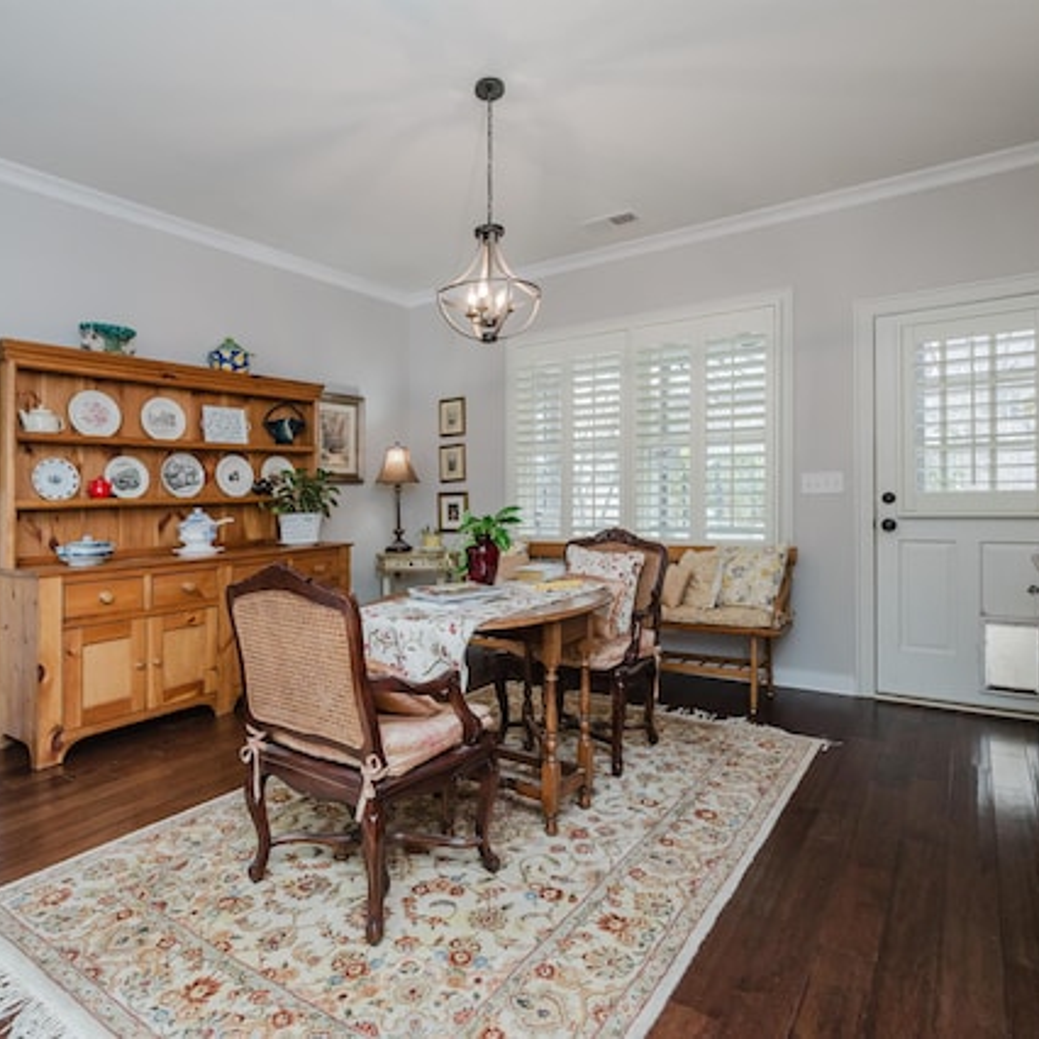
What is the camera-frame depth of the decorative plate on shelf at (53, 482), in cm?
369.6
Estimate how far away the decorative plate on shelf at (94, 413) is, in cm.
386.1
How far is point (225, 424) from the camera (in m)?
4.449
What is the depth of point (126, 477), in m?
3.998
